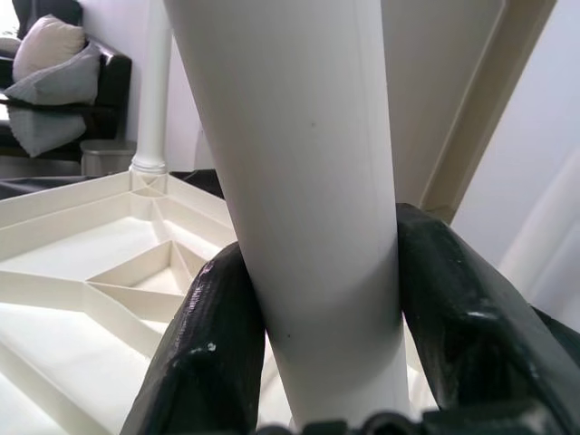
distance from camera to the spot at (x=54, y=279)?
A) 26 cm B) 13 cm C) 52 cm
Answer:
A)
distance from camera to the spot at (x=24, y=386)?
A) 43 cm B) 21 cm C) 173 cm D) 86 cm
Answer:
B)
distance from camera to the spot at (x=392, y=352)?
A) 2 cm B) 4 cm C) 1 cm D) 8 cm
Answer:
D)
distance from camera to the spot at (x=323, y=264)?
A) 12 cm B) 7 cm C) 22 cm D) 40 cm
Answer:
B)
